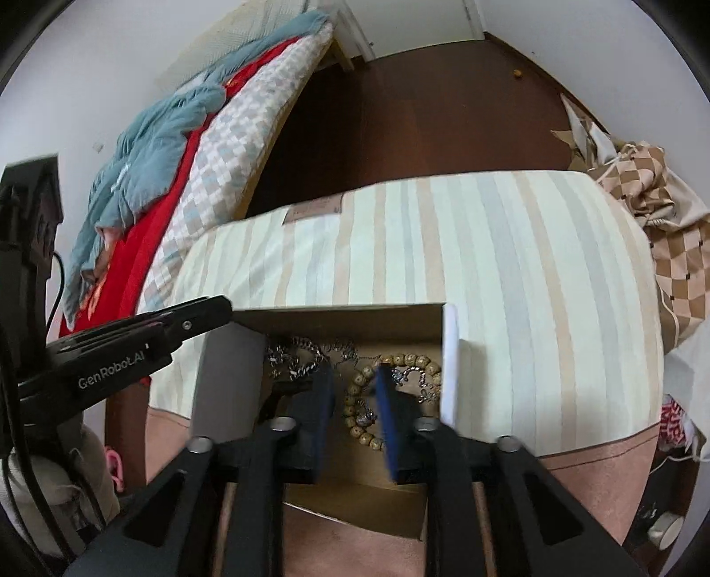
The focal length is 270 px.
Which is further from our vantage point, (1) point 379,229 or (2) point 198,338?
(2) point 198,338

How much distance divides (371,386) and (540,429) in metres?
0.129

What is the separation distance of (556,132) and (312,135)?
3.665ft

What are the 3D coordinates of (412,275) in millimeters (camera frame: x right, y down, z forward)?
(47, -21, 217)

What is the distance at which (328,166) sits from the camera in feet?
3.413

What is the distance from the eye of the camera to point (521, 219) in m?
0.190

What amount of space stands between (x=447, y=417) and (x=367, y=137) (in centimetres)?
118.3

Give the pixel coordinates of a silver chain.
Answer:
[302,355]

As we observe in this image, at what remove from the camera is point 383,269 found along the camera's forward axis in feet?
0.755

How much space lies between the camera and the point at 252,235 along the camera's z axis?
0.325 meters

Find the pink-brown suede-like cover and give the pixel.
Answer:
(599,471)

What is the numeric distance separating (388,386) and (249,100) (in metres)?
0.827

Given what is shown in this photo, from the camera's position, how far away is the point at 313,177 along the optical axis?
1.048 m

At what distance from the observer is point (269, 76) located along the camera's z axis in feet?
2.151

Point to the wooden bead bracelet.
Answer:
(400, 362)

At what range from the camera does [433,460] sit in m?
0.064

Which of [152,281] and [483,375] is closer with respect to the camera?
[483,375]

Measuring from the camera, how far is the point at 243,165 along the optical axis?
48.4 centimetres

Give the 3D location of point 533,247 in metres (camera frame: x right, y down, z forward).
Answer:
(0.142, -0.042, 0.179)

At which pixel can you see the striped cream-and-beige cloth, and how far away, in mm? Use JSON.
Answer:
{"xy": [510, 275], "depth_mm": 182}

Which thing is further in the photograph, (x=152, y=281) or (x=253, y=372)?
(x=152, y=281)
